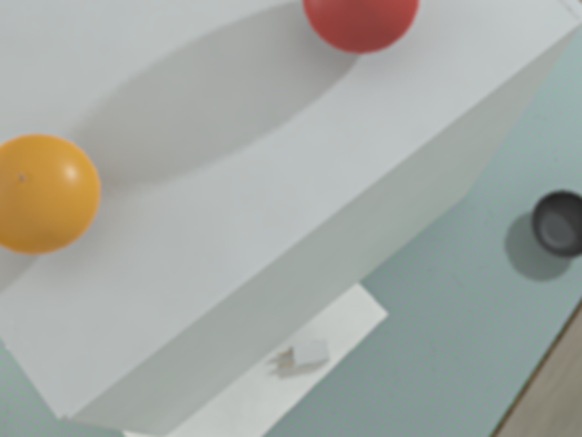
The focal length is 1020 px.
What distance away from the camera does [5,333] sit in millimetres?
683

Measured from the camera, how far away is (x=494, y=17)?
2.408ft

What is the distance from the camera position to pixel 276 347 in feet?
4.03

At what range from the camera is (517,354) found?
1232mm

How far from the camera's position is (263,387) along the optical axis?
48.06 inches

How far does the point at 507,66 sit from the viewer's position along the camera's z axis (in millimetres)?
726

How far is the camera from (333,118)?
71.6 centimetres

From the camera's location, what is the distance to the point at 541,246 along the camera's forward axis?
48.48 inches

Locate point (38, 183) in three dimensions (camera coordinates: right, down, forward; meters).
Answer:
(-0.150, -0.022, 0.633)

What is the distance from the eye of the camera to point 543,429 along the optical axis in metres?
1.55
